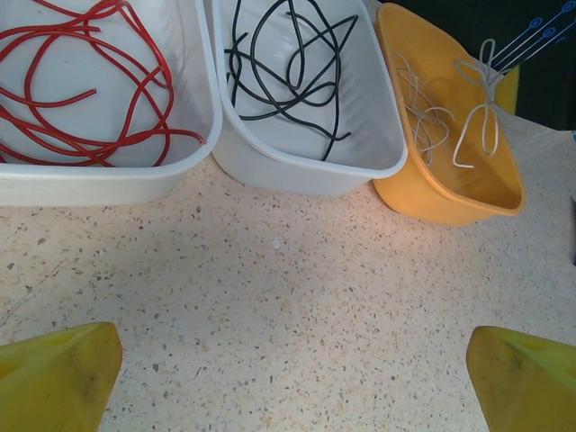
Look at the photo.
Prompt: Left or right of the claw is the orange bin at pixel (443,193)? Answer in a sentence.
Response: With respect to the fingers, the orange bin at pixel (443,193) is located on the right.

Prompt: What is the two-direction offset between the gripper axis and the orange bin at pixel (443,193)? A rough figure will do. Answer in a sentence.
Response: To center the orange bin at pixel (443,193) on the tool axis, the gripper moves 12 centimetres to the right and 4 centimetres down.

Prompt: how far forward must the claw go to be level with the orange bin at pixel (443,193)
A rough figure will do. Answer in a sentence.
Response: Moving straight along its axis, the tool tip reaches the level of the orange bin at pixel (443,193) after 20 centimetres.

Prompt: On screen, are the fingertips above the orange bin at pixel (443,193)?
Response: No.

